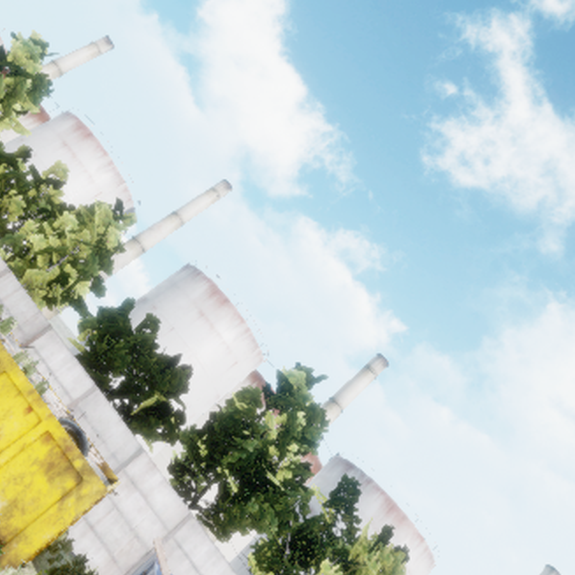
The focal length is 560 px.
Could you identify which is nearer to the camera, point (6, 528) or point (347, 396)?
point (6, 528)

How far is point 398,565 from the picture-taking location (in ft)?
82.9

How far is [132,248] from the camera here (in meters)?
54.3

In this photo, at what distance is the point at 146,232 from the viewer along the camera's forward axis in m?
55.0

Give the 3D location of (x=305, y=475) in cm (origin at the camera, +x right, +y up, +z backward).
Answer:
(66, -734, -2343)

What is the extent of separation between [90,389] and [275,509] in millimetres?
9922

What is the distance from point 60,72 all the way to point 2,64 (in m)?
35.2

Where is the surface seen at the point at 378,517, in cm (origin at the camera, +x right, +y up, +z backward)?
(795, -1985, -5206)

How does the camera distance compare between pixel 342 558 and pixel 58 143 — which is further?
pixel 58 143

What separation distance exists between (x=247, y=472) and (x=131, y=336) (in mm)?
8147

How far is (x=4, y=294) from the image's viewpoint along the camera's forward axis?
2184 centimetres

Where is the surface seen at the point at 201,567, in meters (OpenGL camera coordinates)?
(-3.05, -9.61, -20.89)

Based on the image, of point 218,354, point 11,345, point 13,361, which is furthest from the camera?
point 218,354

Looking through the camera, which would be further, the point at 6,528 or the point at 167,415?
the point at 167,415

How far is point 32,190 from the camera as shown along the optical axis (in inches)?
1111

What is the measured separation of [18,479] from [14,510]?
2.20ft

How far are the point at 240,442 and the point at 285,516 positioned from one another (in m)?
4.60

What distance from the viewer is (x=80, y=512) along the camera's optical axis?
13916mm

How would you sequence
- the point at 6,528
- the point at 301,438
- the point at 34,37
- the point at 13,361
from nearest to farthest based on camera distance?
the point at 6,528
the point at 13,361
the point at 301,438
the point at 34,37

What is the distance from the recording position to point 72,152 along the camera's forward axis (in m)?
54.9

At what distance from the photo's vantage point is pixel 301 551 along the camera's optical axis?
25.6 m

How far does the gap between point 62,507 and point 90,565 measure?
25.3 feet

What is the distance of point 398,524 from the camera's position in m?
52.0
